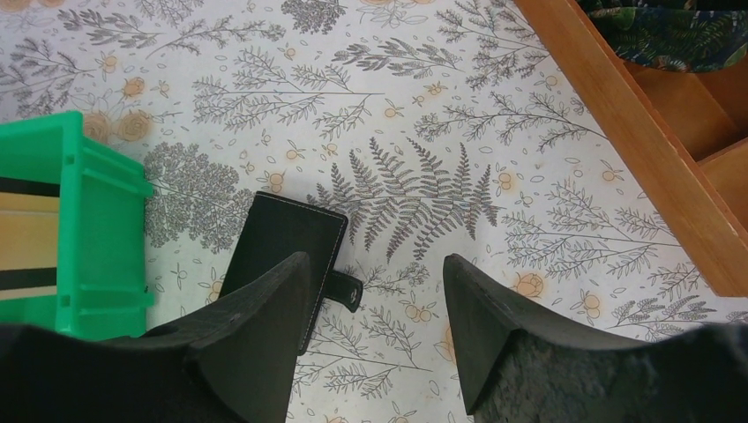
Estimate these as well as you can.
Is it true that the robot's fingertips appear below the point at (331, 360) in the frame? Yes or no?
No.
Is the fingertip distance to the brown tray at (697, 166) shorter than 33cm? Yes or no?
Yes.
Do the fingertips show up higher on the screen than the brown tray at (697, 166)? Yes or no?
No.
